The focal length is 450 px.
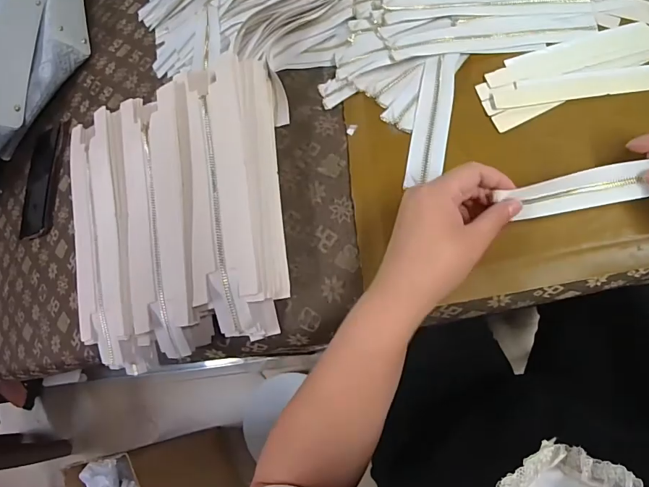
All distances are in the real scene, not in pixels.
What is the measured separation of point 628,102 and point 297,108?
13.12 inches

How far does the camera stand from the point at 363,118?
41.4cm

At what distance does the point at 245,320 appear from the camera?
38.4cm

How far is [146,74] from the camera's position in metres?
0.54

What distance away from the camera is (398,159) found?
15.39 inches

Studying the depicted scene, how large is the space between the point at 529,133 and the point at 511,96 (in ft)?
0.14

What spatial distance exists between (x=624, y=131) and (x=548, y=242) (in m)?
0.14

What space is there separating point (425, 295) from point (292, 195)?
0.591 feet

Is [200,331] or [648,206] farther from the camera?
[200,331]

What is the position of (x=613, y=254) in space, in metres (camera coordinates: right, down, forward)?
(0.245, 0.007, 0.322)

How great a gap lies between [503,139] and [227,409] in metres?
1.13

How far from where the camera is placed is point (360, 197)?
1.299ft

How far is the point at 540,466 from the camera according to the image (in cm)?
22.7

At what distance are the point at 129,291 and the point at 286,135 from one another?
218mm

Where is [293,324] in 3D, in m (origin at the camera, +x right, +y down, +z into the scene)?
(-0.029, 0.072, 0.398)

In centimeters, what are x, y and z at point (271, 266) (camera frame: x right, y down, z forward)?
(-4.7, 1.9, 38.9)

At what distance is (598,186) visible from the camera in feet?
0.98

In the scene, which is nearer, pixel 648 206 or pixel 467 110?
pixel 648 206

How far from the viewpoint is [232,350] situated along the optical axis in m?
0.42

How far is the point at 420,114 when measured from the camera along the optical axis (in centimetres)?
39.2
